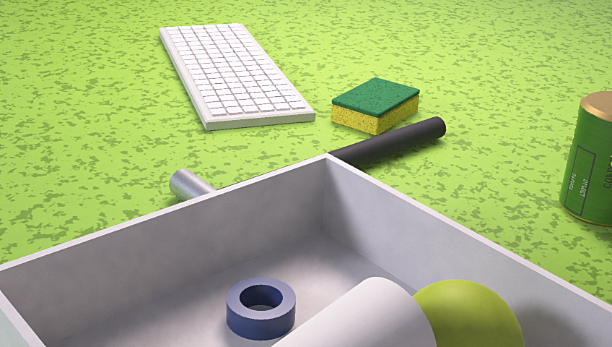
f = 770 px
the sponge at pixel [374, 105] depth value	0.884 m
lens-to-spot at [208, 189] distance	0.698 m
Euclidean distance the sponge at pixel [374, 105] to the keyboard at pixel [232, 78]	0.200 m
